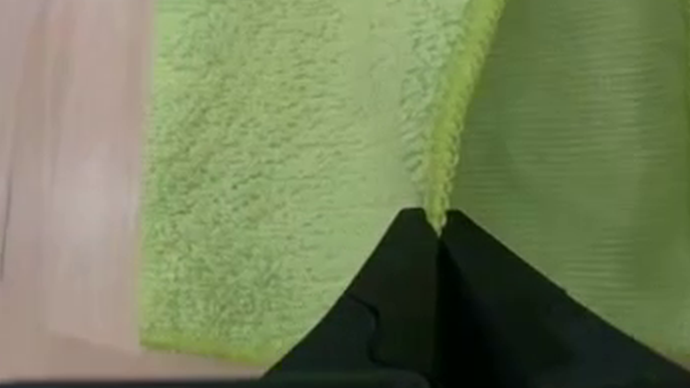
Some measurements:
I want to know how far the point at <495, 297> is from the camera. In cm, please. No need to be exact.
7 cm
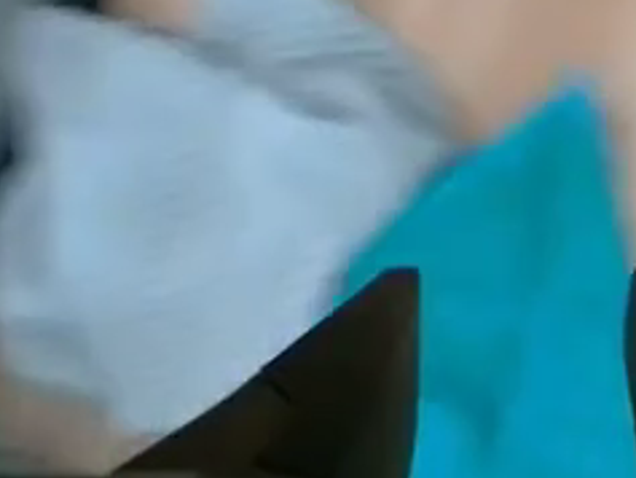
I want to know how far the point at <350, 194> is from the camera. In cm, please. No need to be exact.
31 cm
